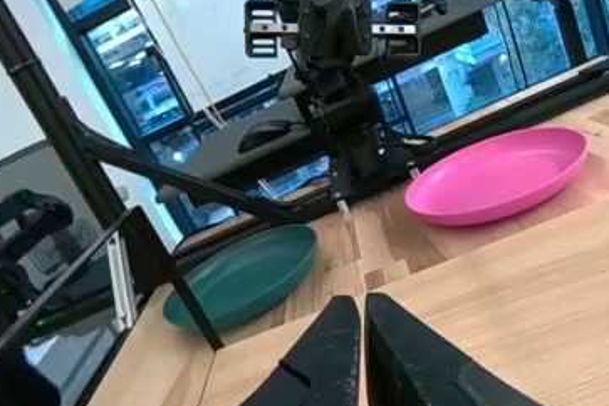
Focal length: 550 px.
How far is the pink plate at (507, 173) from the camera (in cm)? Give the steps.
Actual size: about 19.3 cm
Edge pixels: (407, 208), (585, 148)
Size in the image = sqrt((585 - 407)^2 + (208 - 148)^2) = 188 px
Distance = focal length * actual size / size in the image = 550 * 19.3 / 188 = 56.5 cm
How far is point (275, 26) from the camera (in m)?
0.581
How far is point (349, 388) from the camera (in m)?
0.068
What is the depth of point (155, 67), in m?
3.474
